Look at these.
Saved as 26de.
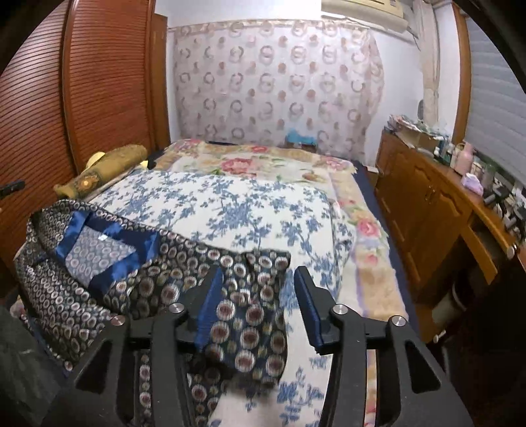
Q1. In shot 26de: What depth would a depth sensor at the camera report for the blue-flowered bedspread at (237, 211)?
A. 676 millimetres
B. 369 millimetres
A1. B

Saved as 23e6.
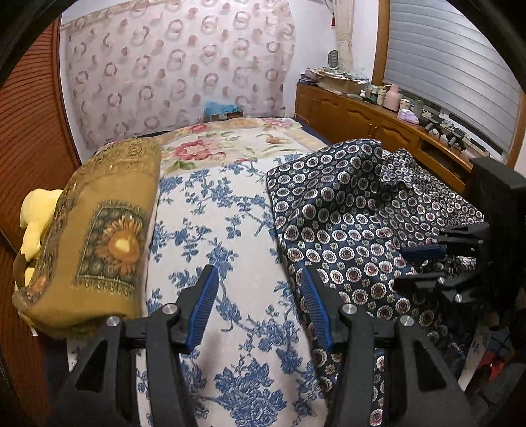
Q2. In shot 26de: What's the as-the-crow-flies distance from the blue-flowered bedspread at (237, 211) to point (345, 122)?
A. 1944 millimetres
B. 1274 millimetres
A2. A

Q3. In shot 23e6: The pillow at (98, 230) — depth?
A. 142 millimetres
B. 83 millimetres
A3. A

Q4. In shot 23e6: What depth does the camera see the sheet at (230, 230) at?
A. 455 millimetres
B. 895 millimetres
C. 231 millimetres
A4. C

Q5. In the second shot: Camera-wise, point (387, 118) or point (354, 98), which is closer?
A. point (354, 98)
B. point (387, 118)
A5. B

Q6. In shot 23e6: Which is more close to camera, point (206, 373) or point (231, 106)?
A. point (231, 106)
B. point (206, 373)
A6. B

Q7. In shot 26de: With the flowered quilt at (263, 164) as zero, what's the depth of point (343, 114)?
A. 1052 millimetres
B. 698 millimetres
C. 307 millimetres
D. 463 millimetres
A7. D

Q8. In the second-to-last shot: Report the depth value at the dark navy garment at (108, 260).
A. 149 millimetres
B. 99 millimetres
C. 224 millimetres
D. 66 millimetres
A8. C

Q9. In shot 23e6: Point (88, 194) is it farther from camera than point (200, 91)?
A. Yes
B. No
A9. B

